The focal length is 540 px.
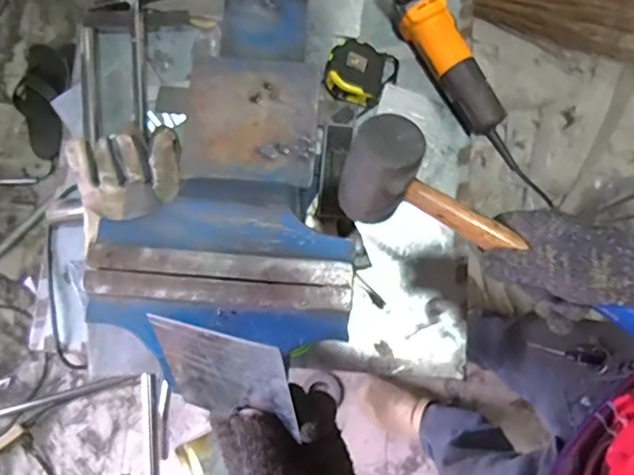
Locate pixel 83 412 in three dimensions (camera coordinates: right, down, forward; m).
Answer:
(-0.535, 0.402, 1.238)

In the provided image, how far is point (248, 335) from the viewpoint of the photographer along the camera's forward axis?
20.46 inches

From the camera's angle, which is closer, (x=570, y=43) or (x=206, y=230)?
(x=206, y=230)

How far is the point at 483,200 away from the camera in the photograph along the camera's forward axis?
1329 mm

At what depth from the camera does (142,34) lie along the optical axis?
790 millimetres

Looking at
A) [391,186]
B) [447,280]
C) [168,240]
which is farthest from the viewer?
[447,280]

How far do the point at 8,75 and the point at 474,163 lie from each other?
1190 millimetres

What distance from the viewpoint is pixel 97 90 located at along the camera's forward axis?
2.633ft

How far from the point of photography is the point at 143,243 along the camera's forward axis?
0.517m

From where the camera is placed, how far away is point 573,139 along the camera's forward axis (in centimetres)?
135.2

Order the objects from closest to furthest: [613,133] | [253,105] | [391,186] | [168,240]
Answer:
[391,186] < [168,240] < [253,105] < [613,133]

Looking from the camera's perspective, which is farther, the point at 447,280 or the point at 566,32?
the point at 566,32

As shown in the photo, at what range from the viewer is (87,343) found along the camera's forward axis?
29.68 inches

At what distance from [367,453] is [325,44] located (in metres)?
0.891

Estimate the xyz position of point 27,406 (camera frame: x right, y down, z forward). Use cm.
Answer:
(-65.8, 38.5, 122.7)

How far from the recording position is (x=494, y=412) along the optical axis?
1.232 m

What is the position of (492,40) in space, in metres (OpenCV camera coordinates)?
(0.452, -0.508, 1.390)

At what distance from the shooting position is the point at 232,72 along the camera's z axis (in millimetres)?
625

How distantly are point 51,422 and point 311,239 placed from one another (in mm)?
1008

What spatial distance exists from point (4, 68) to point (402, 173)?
131.5 centimetres

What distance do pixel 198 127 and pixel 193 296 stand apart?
8.35 inches

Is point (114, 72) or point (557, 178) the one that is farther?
point (557, 178)

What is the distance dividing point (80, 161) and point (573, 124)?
1.168m
